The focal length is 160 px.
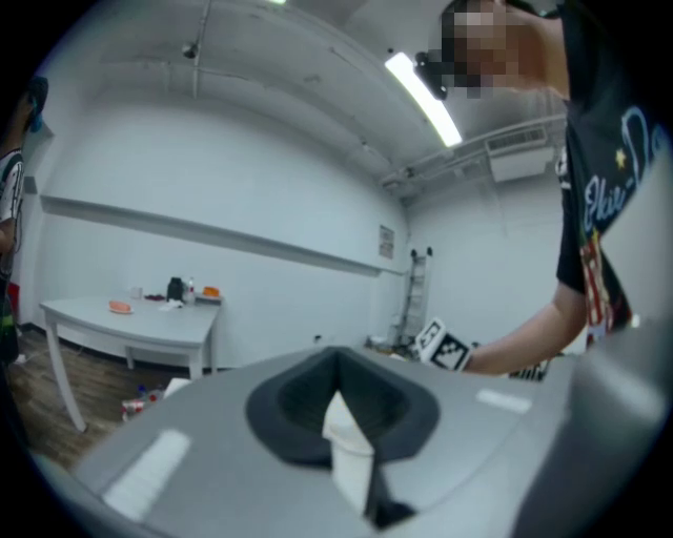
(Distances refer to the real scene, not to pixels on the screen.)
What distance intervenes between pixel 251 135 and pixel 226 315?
79.60 inches

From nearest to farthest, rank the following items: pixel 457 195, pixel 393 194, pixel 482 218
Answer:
pixel 482 218
pixel 457 195
pixel 393 194

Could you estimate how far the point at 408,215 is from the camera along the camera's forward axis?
10.410 feet

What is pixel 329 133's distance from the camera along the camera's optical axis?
1.79 metres

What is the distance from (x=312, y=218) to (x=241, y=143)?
1.21 meters

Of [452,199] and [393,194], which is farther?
[393,194]

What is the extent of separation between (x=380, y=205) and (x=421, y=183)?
1134 mm

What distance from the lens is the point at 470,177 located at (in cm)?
208.3

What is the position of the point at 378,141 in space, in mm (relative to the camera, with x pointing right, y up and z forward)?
(611, 1932, 1991)

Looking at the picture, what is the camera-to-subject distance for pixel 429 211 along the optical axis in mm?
2798

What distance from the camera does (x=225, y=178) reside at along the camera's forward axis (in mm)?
1271

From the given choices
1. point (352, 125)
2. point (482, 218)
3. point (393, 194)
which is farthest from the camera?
point (393, 194)

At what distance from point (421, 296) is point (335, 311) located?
156.7 cm

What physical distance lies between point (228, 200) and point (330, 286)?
60.96 inches

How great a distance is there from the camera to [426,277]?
2508 millimetres

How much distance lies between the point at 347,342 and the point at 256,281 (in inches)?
61.35

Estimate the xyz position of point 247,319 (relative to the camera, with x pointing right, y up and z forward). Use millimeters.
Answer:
(-931, -536, 1473)

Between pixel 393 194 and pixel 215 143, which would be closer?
pixel 215 143

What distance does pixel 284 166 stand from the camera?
1.63 metres

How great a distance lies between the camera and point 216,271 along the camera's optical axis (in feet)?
4.32

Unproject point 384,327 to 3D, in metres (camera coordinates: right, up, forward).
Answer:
(0.835, -1.060, 2.686)

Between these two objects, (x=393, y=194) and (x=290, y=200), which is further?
(x=393, y=194)

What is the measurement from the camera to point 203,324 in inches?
27.95
